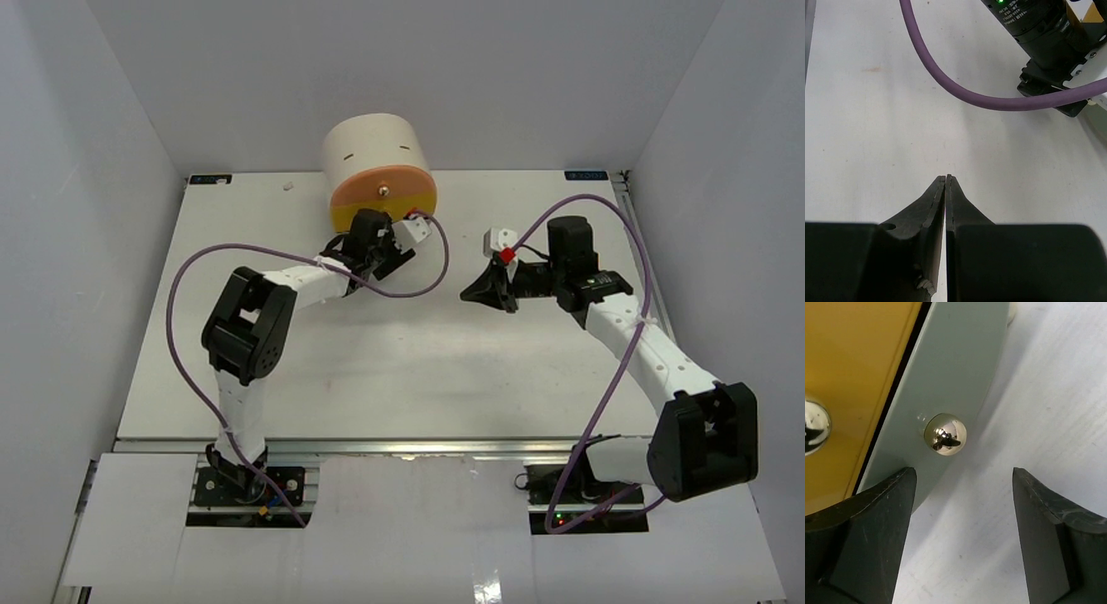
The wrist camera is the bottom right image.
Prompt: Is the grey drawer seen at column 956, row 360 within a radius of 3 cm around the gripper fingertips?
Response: no

